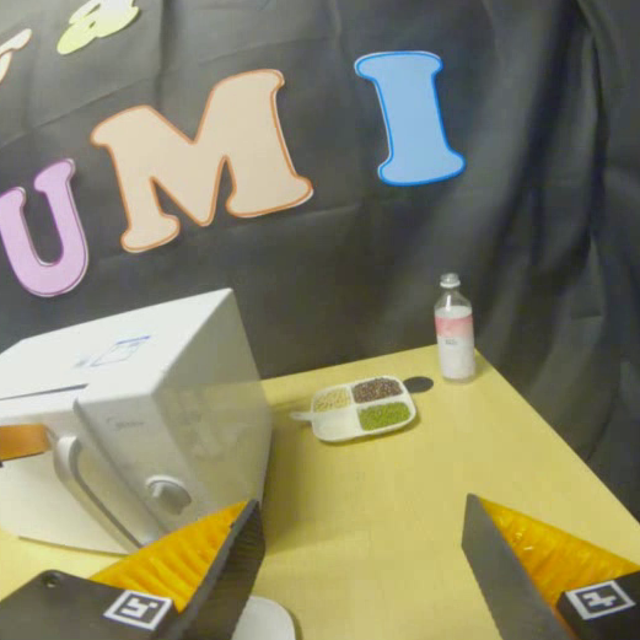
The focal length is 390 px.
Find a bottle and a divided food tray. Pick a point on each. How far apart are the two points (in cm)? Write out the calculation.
Bottle: at (453, 344), depth ~ 60.5 cm
Divided food tray: at (361, 408), depth ~ 61.0 cm
Gap across the image ~ 18.5 cm
Depth gap = 61.0 - 60.5 = 0.5 cm
Total distance = sqrt(gap across the image**2 + depth gap**2) = sqrt(18.5**2 + 0.5**2) = 18.5 cm
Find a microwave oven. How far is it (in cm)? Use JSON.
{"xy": [122, 420], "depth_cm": 27.5}
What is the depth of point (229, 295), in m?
0.515
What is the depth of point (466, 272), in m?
0.715
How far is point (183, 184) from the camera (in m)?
0.595
